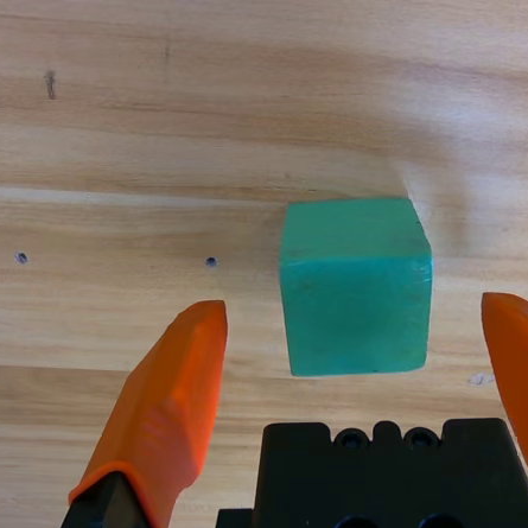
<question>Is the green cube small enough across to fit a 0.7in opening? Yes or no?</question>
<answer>no</answer>
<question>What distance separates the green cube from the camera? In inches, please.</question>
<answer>4.8</answer>
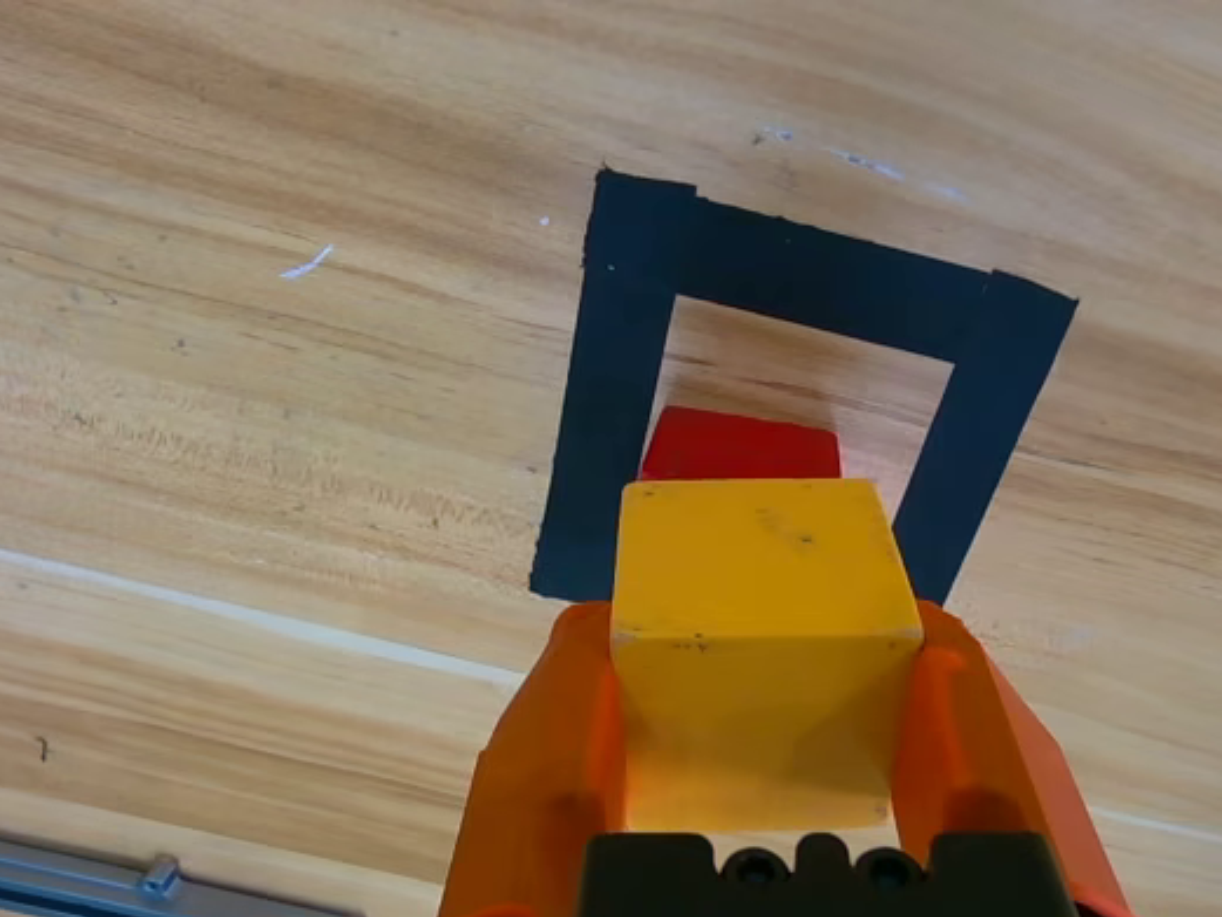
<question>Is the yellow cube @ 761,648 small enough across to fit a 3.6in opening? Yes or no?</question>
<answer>yes</answer>
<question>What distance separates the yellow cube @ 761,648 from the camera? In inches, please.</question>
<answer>4.7</answer>
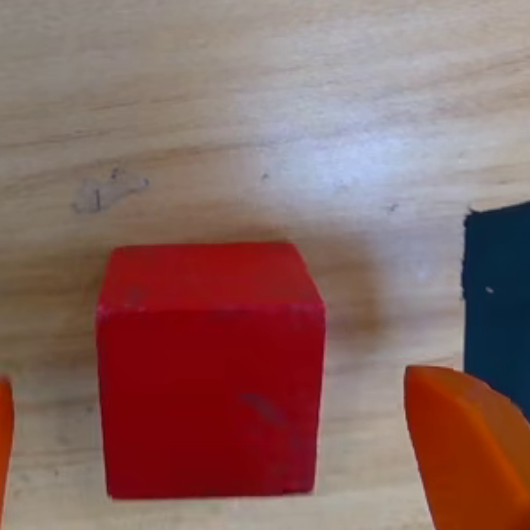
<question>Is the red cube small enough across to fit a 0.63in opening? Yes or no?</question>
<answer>no</answer>
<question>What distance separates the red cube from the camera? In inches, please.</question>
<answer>4.8</answer>
